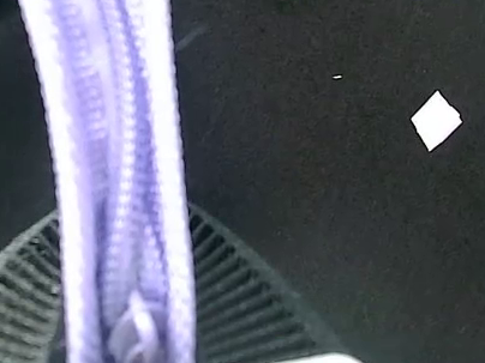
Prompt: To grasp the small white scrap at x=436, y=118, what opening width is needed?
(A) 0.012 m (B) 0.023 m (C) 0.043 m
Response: B

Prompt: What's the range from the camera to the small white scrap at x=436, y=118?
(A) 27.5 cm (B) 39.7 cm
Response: A

